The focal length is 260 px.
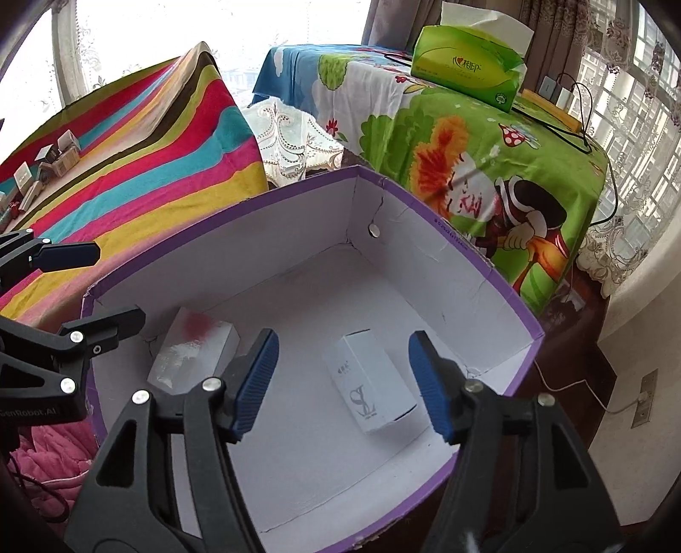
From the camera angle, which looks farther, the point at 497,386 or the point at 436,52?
the point at 436,52

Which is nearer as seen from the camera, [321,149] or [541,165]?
[541,165]

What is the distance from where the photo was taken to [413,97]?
0.230m

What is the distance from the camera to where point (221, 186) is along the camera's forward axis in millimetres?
242

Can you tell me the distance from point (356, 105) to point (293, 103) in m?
0.224

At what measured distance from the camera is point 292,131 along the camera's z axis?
0.705 meters

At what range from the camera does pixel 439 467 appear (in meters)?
0.110

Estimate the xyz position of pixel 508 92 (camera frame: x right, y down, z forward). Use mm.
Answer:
(187, -197, 206)

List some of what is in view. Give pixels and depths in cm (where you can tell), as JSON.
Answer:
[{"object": "green tissue pack", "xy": [468, 72], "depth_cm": 21.4}, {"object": "printed logo", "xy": [363, 403]}, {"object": "purple-rimmed cardboard bin", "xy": [481, 260], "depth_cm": 19.2}, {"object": "pink stain", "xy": [197, 327], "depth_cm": 21.4}, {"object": "cartoon cloth", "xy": [468, 128], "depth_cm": 19.8}]

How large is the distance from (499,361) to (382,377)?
0.387ft

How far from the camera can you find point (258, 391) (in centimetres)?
8.3

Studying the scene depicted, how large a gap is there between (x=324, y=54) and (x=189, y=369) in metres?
0.473

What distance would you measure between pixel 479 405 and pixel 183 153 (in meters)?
0.396

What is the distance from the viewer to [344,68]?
294mm

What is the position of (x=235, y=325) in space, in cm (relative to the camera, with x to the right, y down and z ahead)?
(-11.8, 6.5, 25.8)

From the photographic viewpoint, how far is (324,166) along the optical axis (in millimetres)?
1032

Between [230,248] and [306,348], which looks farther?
[306,348]

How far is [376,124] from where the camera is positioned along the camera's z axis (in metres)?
0.301
